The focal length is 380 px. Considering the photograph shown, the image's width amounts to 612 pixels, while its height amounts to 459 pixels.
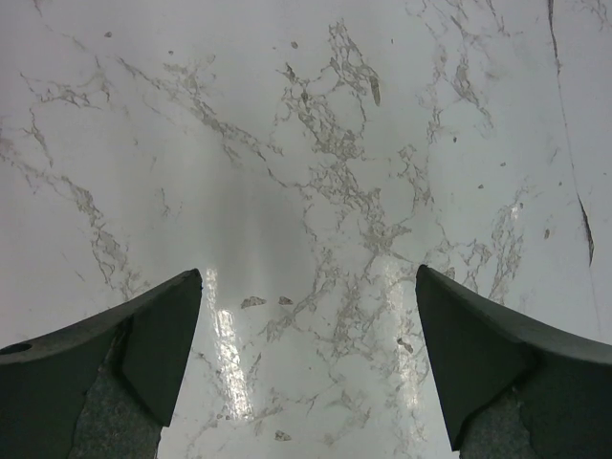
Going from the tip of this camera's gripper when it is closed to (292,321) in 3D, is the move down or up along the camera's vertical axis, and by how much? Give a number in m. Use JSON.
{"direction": "down", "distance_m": 0.041}

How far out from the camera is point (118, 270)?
23.6 cm

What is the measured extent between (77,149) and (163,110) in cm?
5.8

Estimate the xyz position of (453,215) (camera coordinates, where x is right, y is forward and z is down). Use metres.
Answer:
(0.098, 0.257, -0.011)

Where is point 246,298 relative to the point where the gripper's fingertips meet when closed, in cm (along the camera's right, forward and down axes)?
(-4.1, 9.5, 2.5)

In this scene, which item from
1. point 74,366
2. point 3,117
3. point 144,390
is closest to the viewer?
point 74,366

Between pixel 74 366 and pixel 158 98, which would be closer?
pixel 74 366

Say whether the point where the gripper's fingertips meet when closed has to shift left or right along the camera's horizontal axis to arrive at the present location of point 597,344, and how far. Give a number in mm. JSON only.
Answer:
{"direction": "right", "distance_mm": 60}

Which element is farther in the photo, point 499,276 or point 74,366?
point 499,276

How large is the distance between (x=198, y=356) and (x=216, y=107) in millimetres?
161

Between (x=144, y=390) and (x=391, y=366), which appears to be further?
(x=391, y=366)

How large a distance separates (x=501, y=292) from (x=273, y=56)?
0.223 m

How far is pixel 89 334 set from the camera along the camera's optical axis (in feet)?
0.272

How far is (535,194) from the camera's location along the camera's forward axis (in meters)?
0.263

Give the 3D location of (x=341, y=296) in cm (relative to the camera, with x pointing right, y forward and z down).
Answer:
(2.0, 25.0, 4.4)

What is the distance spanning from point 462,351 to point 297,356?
0.161m

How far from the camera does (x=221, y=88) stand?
0.793 ft

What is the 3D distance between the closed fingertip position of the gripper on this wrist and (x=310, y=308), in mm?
104

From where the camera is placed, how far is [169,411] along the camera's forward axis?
11.6cm

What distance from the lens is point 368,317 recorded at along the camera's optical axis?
0.252 meters

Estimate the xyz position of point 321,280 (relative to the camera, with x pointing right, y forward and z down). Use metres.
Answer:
(0.007, 0.249, 0.033)

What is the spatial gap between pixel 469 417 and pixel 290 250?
0.534ft

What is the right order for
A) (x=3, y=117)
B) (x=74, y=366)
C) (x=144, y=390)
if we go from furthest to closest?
1. (x=3, y=117)
2. (x=144, y=390)
3. (x=74, y=366)

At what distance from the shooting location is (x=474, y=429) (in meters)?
0.096

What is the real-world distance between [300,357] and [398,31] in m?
0.229

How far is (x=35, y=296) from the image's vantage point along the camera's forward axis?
0.231m

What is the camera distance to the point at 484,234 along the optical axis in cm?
26.0
